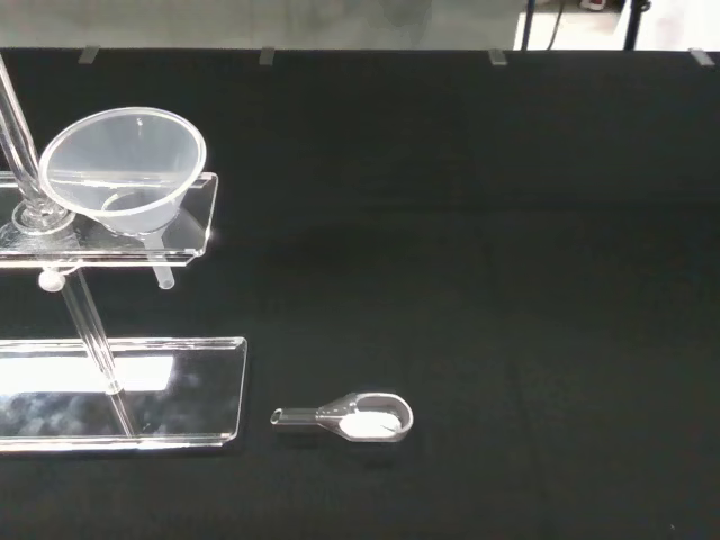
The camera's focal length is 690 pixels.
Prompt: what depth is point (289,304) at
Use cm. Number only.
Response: 61.2

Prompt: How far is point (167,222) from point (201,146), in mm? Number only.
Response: 48

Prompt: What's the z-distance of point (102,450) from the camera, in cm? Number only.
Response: 50.5

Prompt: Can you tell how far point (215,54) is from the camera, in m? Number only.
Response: 0.922

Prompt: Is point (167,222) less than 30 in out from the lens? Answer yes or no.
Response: yes

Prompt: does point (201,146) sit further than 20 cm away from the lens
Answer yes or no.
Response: yes

